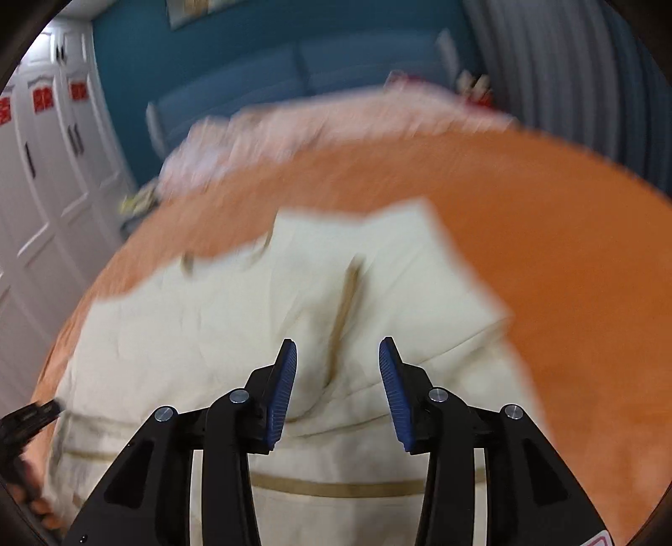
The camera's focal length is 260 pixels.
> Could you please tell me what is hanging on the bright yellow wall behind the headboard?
The wall is teal, with a picture frame.
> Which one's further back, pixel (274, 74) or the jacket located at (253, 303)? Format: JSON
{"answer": "pixel (274, 74)"}
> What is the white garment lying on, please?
An orange bedspread.
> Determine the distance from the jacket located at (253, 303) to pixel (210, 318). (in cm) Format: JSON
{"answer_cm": 5.1}
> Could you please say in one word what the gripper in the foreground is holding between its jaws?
Nothing
